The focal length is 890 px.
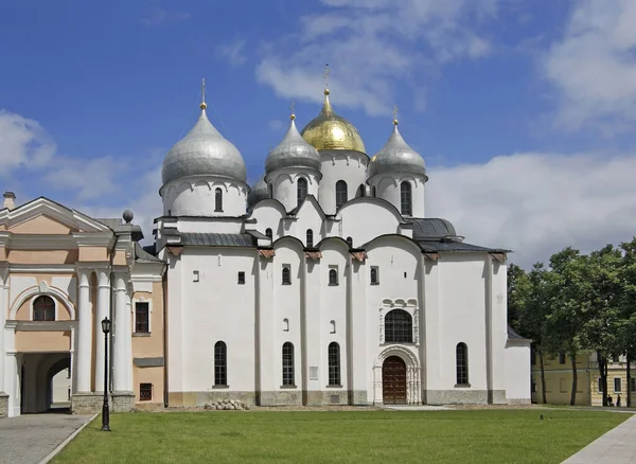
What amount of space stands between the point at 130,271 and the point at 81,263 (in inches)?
174

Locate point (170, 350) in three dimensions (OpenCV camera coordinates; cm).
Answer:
(-734, 587, 4416)

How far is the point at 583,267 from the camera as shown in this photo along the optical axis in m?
49.8

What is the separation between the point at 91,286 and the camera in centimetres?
3541

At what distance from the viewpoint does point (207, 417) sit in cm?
3278

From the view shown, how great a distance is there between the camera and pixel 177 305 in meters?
44.6

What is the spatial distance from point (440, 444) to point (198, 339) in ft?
83.5

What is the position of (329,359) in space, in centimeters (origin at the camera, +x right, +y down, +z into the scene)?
(58, 664, 4625)

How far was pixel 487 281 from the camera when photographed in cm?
4797

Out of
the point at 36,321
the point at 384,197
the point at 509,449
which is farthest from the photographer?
the point at 384,197

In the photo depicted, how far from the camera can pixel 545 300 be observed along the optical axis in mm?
53281

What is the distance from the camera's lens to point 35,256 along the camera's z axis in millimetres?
35500

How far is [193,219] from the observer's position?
48.4 m

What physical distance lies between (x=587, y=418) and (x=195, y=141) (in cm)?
2713

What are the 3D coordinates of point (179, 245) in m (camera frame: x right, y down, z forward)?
(-6.99, 0.67, 44.97)

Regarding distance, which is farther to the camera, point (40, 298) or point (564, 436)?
point (40, 298)

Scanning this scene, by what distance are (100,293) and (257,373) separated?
40.9ft

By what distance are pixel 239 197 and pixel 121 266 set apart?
47.2ft

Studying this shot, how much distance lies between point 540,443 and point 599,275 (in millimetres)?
29821

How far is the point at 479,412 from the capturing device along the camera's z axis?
37562 millimetres

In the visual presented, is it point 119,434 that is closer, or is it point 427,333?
point 119,434

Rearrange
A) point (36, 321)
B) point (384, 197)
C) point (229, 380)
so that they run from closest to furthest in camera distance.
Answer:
point (36, 321) → point (229, 380) → point (384, 197)

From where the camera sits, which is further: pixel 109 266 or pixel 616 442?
pixel 109 266
